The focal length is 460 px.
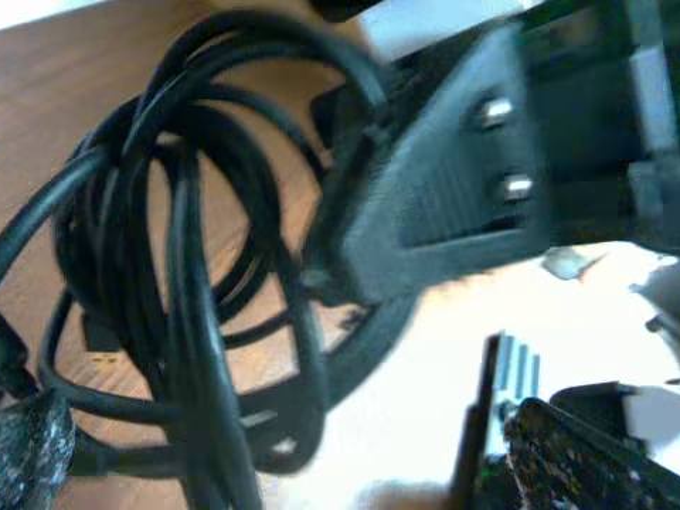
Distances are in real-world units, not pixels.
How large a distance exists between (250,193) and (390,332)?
0.055 m

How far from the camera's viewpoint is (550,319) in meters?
0.674

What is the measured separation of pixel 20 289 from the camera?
36.8 cm

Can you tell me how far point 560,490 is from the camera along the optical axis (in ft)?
0.283

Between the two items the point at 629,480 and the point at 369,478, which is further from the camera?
the point at 369,478

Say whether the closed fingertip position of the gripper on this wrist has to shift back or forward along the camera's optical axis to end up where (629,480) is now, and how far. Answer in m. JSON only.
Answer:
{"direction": "back", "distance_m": 0.026}

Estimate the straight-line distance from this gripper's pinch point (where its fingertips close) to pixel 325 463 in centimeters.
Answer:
33.8

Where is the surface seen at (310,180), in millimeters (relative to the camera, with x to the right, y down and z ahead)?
(-41, -101, 628)

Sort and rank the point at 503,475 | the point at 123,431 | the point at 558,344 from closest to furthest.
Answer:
the point at 123,431, the point at 503,475, the point at 558,344

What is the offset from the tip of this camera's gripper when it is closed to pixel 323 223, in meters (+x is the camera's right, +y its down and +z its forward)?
(0.006, -0.041, 0.002)

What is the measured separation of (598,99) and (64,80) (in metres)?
0.607

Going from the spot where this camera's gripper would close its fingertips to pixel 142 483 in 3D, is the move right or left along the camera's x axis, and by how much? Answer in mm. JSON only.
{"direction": "left", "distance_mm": 136}

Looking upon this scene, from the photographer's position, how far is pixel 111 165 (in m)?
0.122

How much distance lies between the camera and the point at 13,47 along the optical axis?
53.7 cm

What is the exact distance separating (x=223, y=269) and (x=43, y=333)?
0.176 meters

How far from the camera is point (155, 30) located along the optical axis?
2.280ft

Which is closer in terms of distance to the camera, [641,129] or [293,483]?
[641,129]

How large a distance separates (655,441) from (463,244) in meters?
0.290

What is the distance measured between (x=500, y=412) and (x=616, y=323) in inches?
14.56

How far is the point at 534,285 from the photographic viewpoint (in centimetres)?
71.0

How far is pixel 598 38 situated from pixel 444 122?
0.056 m

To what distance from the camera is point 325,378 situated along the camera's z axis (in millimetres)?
106

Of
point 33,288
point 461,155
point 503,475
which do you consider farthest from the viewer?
point 503,475

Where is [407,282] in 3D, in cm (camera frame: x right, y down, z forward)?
(1.5, 0.6, 10.3)

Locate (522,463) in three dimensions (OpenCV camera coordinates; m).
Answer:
(0.037, 0.043, 0.096)

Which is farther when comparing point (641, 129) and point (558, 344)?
point (558, 344)

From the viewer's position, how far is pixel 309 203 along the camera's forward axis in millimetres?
599
